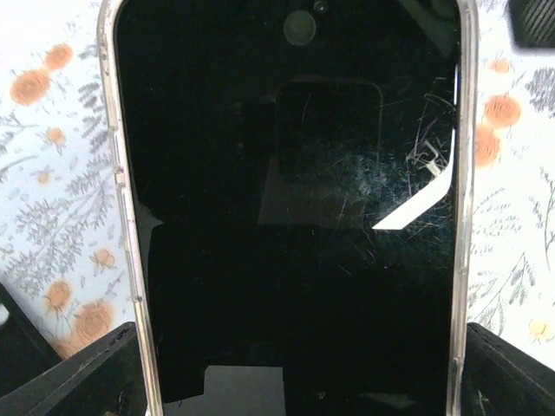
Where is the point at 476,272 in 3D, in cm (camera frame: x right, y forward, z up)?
(14.3, 26.2, -4.6)

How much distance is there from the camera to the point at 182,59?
0.076 metres

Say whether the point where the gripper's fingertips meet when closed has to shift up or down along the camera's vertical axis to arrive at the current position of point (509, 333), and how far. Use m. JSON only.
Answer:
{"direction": "down", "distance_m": 0.051}

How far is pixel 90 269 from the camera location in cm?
30.7

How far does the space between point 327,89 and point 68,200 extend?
12.46 inches

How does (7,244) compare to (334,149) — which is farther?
(7,244)

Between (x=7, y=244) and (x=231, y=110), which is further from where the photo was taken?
(x=7, y=244)

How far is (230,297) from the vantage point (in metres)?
0.085

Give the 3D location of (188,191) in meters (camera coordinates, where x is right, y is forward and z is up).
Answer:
(-0.019, 0.082, 0.003)

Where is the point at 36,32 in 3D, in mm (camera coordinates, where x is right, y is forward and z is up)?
(-247, 393, 180)

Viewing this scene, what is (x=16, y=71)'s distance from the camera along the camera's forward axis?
0.381 metres

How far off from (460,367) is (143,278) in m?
0.075

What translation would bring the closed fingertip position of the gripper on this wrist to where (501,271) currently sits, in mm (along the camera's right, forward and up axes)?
(154, 164, -11)

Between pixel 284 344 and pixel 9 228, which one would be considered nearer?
pixel 284 344

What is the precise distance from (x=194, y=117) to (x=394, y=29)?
0.142 ft

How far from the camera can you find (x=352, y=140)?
7.6 cm

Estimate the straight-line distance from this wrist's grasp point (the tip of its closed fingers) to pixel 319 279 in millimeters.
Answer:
23

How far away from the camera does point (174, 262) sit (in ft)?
0.277

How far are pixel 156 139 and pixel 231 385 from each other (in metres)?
0.058

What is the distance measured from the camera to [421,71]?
7.2 cm

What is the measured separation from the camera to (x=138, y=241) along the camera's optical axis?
0.277 ft

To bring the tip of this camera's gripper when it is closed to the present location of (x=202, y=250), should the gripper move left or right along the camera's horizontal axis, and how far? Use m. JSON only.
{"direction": "left", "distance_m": 0.023}

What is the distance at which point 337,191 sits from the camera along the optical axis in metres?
0.078

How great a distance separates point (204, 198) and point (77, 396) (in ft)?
0.139

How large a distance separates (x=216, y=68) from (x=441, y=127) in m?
0.047
